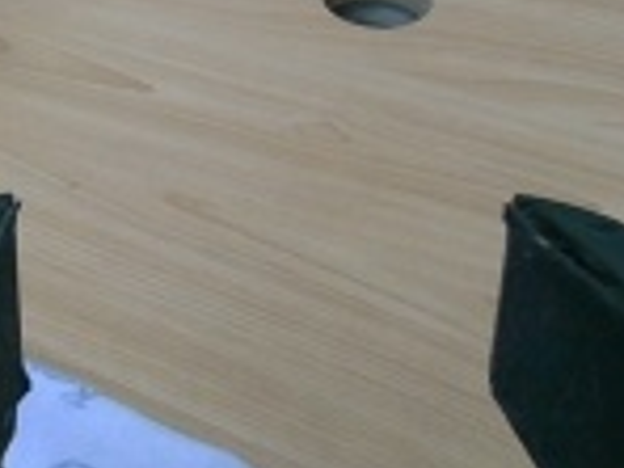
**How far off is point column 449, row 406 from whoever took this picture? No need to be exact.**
Approximately 28 cm.

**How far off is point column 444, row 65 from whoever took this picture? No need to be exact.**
Approximately 39 cm.

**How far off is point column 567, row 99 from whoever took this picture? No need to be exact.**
Approximately 38 cm.

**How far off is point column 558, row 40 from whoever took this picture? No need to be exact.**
Approximately 41 cm.

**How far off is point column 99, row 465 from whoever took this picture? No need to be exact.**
Approximately 22 cm.

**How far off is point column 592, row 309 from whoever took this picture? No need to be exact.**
Approximately 9 cm.

